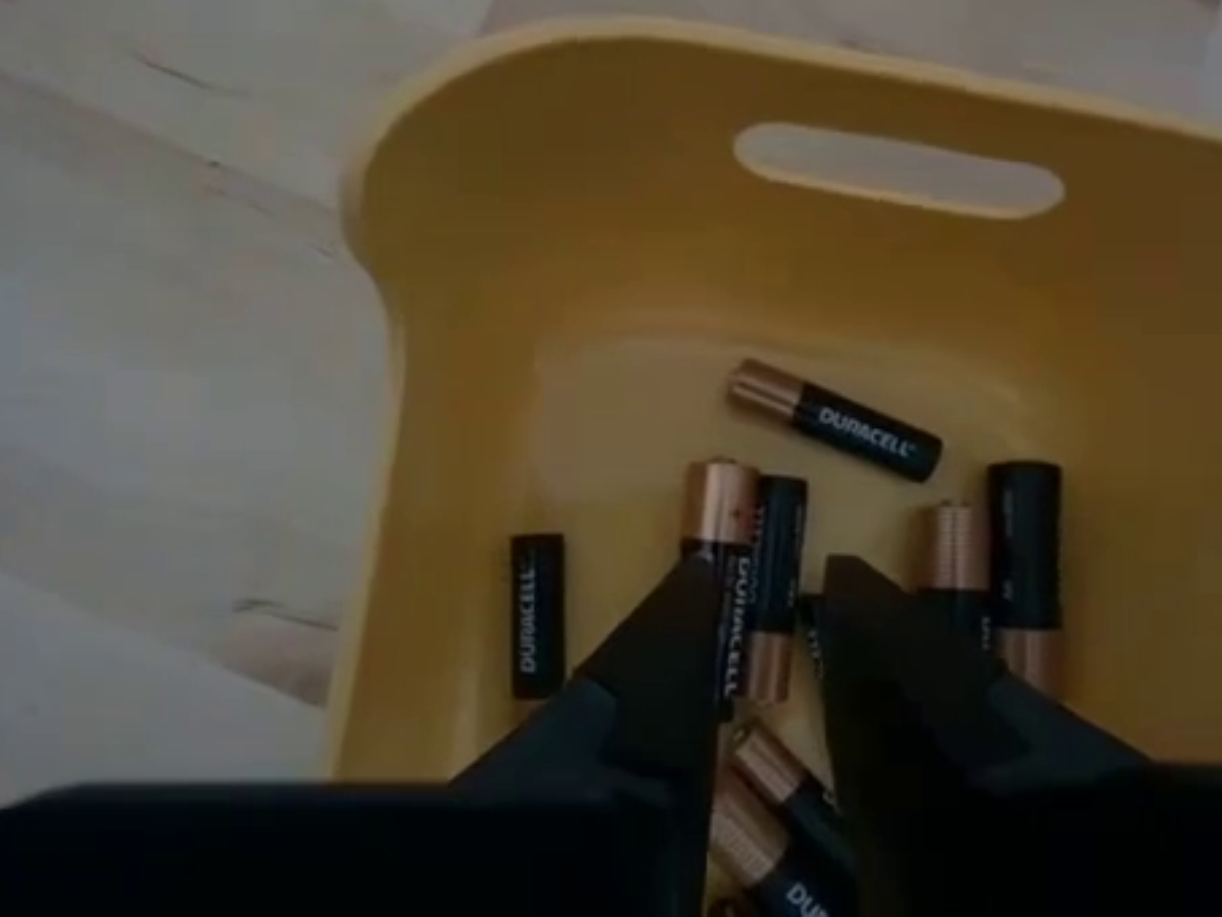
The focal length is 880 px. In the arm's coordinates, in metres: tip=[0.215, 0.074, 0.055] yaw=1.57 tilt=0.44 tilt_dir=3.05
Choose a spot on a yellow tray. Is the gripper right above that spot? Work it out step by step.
Yellow tray: at (613, 192)
Spot straight below the gripper: (708, 557)
Gap right in the image ≈ -0.018 m
Gap up in the image ≈ 0.062 m
Image right, in the arm's axes = (cos(yaw), sin(yaw)) = (cos(1.57), sin(1.57)) = (0.001, 1.000)
Image up, in the arm's axes = (-sin(yaw), cos(yaw)) = (-1.000, 0.001)
Move = gap right × image right + gap up × image up = -0.018 × (0.001, 1.000) + 0.062 × (-1.000, 0.001) = (-0.062, -0.018) m
Target = tip + move = (0.215, 0.074) + (-0.062, -0.018) = (0.153, 0.056) m
Length of the move = √((-0.062)² + (-0.018)²) = 0.065 m
Lined up (within 0.02 m)? 0.065 ≥ 0.02, so no
